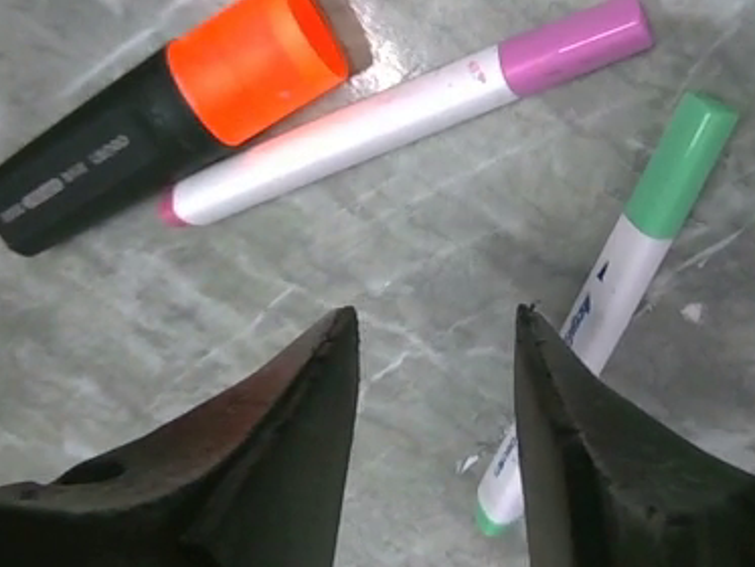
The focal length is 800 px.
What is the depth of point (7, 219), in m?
0.201
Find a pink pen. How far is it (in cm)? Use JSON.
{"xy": [511, 71], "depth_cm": 16.6}
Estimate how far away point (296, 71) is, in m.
0.169
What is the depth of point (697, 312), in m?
0.187
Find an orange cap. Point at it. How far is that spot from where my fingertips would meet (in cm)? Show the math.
Where the fingertips would meet: pixel (432, 329), depth ~ 14.9 cm
Orange cap: pixel (268, 53), depth ~ 16.8 cm
Ahead = object depth - fingertip depth = 16.8 - 14.9 = 1.9 cm
Right of the fingertips ~ -3.5 cm
Down from the fingertips ~ -5.6 cm
Straight-line distance = sqrt(ahead**2 + right**2 + down**2) = sqrt(1.9**2 + (-3.5)**2 + (-5.6)**2) = 6.9 cm
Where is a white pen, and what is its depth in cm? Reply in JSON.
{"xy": [685, 154], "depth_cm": 16.4}
